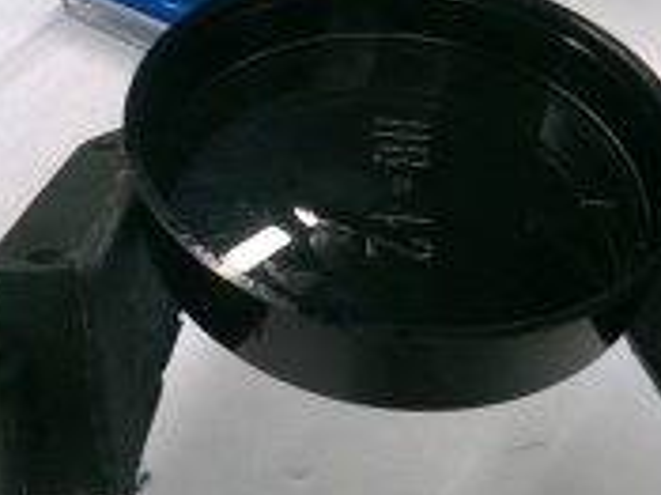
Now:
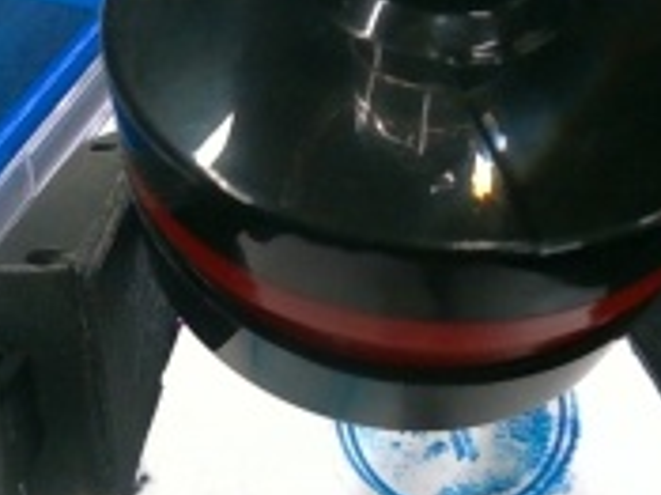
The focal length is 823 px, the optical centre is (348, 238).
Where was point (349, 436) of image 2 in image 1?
out of view
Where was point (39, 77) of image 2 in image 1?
out of view
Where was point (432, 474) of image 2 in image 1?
out of view
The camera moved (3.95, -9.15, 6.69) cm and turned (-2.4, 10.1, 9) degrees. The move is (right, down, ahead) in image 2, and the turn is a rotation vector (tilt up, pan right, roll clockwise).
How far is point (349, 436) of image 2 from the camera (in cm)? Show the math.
Match in image 1: out of view, so can't triangulate
Estimated depth ≈ 14.0 cm
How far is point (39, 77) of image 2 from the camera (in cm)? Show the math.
Match in image 1: out of view, so can't triangulate
Estimated depth ≈ 17.8 cm
